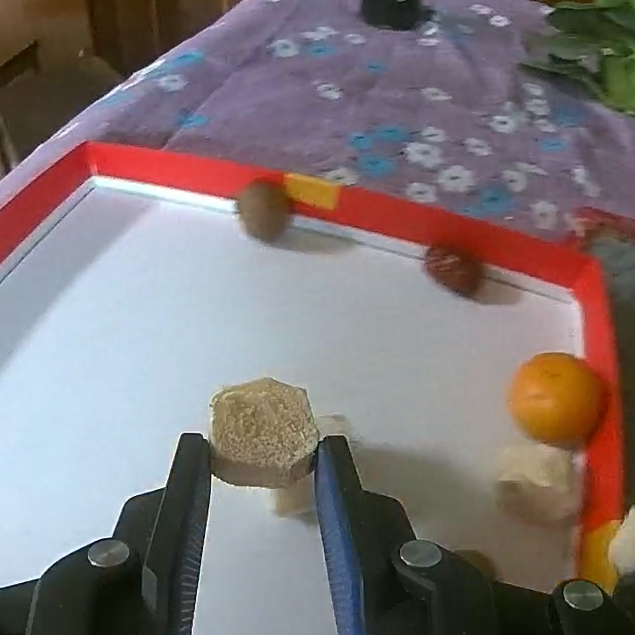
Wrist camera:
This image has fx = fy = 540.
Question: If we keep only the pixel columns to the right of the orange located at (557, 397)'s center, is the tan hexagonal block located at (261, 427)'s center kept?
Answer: No.

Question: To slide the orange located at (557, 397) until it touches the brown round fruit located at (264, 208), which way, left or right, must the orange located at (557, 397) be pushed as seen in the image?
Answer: Left.

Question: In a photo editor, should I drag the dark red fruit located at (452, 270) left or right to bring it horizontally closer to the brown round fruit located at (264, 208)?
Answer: Left.

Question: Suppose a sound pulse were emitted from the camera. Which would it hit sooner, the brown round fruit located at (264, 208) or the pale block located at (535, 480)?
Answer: The pale block.

